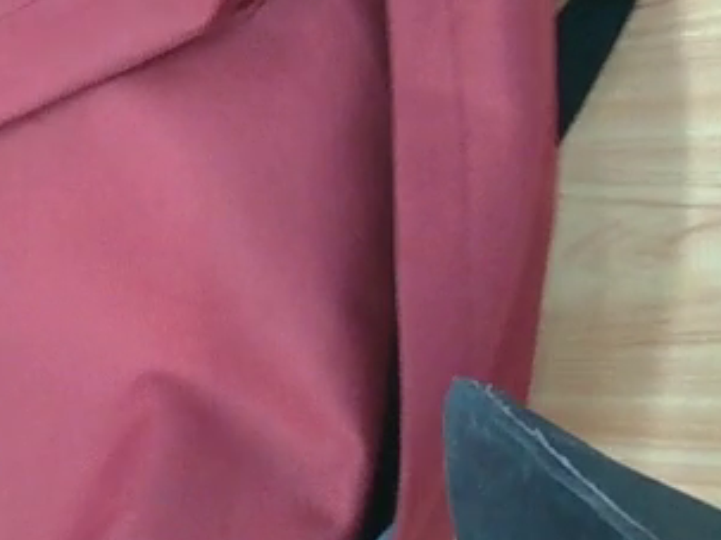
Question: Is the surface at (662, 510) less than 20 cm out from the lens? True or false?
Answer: True.

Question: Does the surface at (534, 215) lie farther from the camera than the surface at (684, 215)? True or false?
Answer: False.

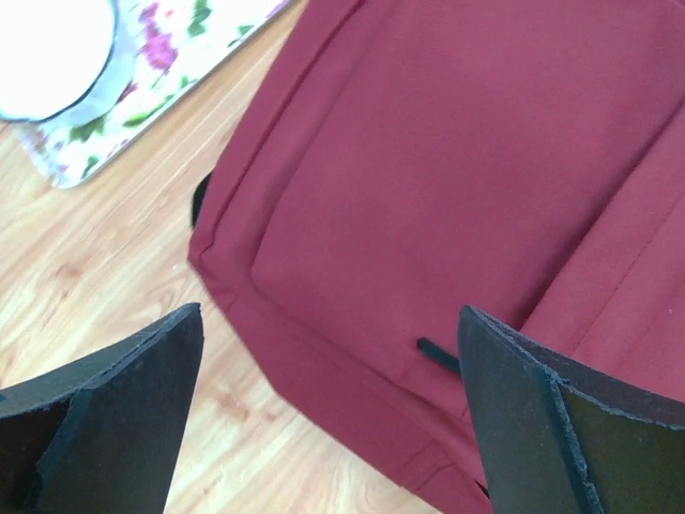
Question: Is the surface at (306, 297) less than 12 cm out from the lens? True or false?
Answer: False.

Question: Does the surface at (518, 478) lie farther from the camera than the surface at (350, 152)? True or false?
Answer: False.

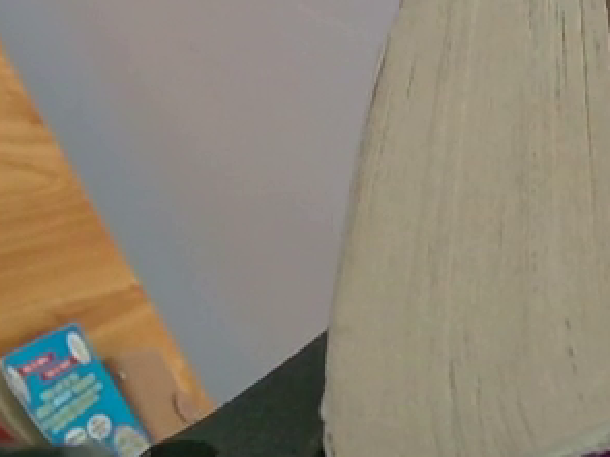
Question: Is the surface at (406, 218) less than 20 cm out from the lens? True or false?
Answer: True.

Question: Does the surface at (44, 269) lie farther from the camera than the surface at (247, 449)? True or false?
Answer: True.

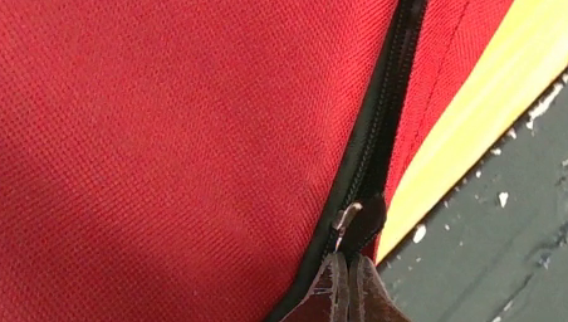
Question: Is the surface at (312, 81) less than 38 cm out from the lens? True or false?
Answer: True.

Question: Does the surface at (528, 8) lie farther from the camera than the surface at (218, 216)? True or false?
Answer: True.

